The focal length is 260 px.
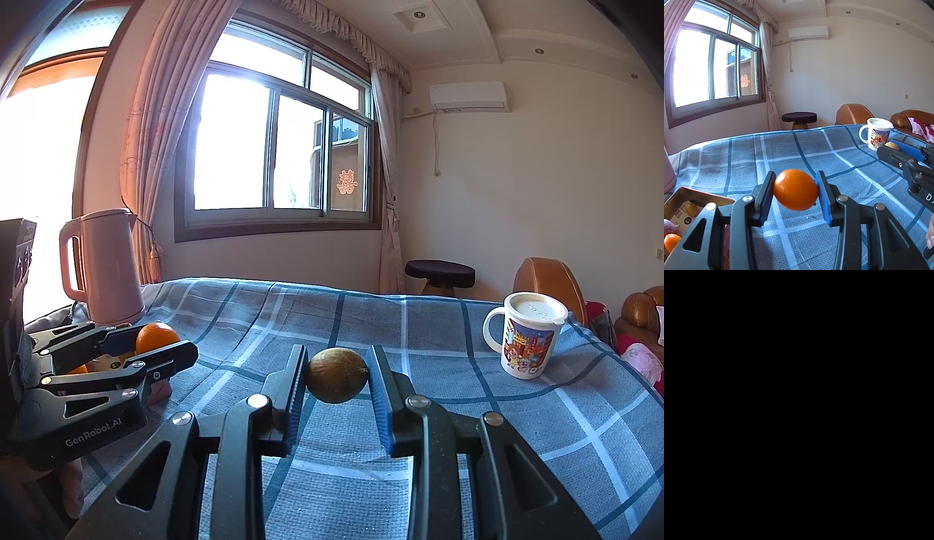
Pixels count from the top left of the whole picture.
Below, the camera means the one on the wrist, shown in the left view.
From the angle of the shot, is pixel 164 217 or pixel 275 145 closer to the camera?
pixel 164 217

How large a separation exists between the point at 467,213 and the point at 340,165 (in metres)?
1.230

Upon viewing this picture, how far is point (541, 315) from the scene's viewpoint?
24.9cm

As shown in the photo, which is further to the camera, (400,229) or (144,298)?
(400,229)

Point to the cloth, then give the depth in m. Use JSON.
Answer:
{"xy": [415, 333], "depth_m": 0.366}

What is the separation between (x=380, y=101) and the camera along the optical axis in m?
1.829

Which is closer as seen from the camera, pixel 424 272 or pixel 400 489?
pixel 400 489

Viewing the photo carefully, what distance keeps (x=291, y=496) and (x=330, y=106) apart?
2.184 m

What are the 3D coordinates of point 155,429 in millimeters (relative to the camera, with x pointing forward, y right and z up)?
(172, -173, -138)

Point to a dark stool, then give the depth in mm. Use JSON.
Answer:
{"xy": [440, 271], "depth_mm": 1847}

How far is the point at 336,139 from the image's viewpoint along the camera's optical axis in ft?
6.185

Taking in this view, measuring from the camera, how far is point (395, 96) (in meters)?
1.990

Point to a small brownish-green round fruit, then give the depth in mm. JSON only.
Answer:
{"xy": [337, 375], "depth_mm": 104}

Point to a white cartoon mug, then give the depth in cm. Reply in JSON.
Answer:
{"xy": [529, 341], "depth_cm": 24.2}

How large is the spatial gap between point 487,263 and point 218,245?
2143 millimetres

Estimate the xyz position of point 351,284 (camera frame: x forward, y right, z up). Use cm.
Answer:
(218.3, 14.3, 2.0)

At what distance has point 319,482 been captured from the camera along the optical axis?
0.497 ft

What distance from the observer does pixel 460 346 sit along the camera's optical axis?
0.341 m

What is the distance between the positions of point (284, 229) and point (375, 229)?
104.9 centimetres

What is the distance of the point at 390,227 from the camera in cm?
231.8

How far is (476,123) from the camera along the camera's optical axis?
69.10 inches
